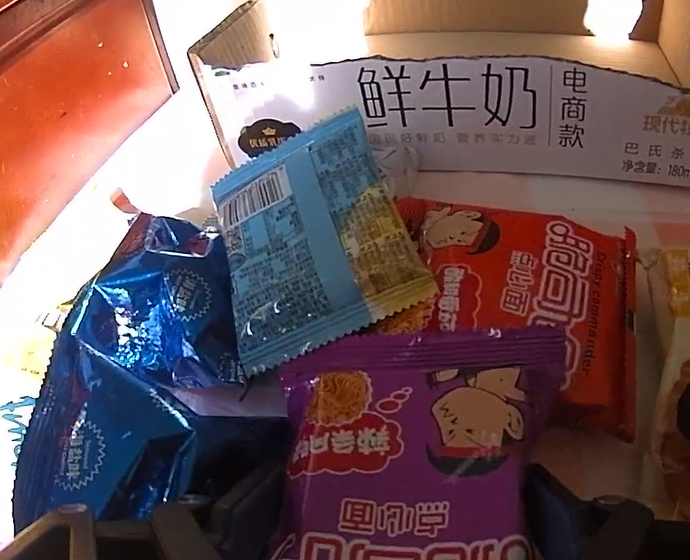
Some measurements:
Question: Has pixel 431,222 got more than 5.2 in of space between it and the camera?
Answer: Yes.

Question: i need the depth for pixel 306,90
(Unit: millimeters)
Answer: The depth is 258 mm.

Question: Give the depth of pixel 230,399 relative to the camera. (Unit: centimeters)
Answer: I'd estimate 18.0 cm.

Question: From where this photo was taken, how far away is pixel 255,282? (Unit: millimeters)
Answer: The camera is 185 mm from pixel 255,282.

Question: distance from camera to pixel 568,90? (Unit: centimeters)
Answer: Estimated at 21.9 cm.

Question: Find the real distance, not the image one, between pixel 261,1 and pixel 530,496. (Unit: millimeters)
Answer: 335 mm

